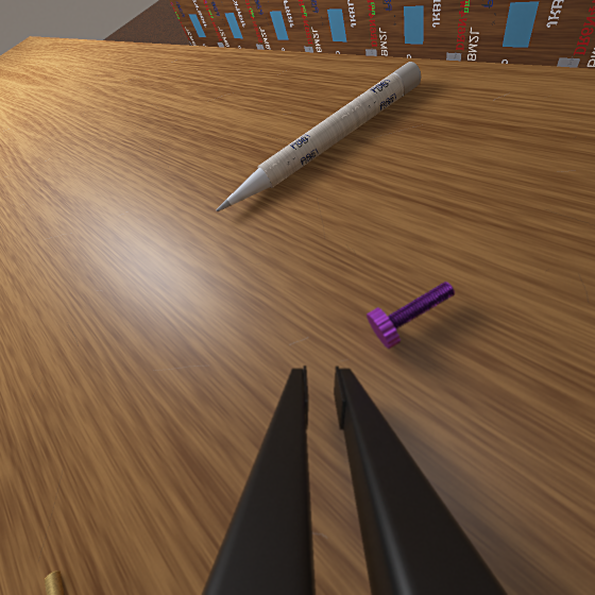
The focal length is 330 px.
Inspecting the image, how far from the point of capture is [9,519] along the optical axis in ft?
0.423

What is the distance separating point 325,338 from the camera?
0.423ft

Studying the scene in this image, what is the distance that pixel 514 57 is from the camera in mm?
471

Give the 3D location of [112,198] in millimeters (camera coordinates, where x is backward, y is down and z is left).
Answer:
(-236, -71, 133)

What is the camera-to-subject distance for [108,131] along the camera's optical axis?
302mm

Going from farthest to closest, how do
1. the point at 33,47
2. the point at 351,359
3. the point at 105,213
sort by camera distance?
the point at 33,47 > the point at 105,213 > the point at 351,359

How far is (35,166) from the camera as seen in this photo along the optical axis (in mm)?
311

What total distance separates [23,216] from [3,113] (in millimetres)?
311

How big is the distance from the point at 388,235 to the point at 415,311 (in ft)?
0.149

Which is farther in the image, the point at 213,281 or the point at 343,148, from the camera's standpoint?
the point at 343,148

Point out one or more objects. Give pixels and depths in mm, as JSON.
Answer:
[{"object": "marker", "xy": [327, 133], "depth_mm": 181}, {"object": "bolt", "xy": [406, 313], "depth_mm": 114}]

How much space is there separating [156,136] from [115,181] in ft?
0.171

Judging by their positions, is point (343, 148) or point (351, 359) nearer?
point (351, 359)

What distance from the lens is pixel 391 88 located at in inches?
7.27

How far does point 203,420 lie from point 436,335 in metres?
0.092

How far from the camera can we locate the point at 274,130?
8.62 inches

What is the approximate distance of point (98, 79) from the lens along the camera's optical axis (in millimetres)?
396

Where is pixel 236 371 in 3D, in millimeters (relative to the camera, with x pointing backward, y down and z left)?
(-133, 30, 25)
